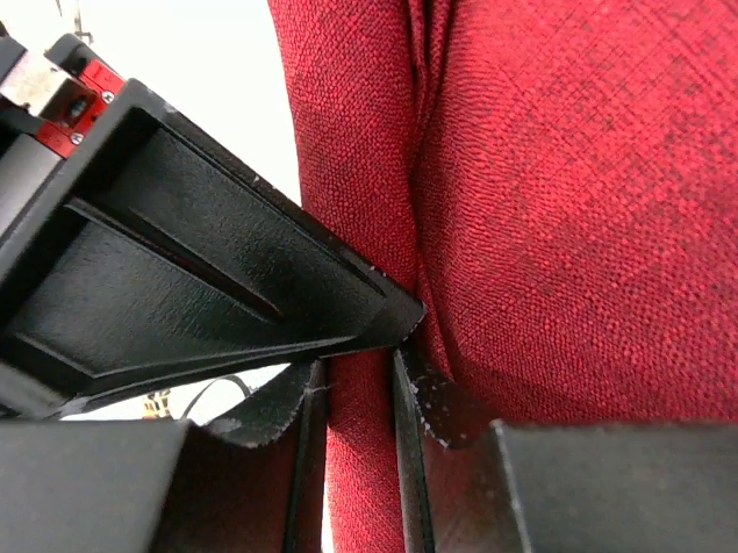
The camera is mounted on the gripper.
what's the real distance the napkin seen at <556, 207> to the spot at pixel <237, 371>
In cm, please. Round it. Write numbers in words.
eight centimetres

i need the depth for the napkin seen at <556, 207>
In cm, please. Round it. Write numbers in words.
nine centimetres

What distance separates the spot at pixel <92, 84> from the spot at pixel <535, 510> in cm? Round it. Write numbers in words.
ten centimetres

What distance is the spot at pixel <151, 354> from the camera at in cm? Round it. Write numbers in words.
ten centimetres

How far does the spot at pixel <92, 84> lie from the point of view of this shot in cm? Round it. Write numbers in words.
nine centimetres

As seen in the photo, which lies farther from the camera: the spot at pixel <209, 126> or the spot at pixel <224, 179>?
the spot at pixel <209, 126>

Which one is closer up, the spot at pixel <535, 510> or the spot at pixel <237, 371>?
the spot at pixel <535, 510>

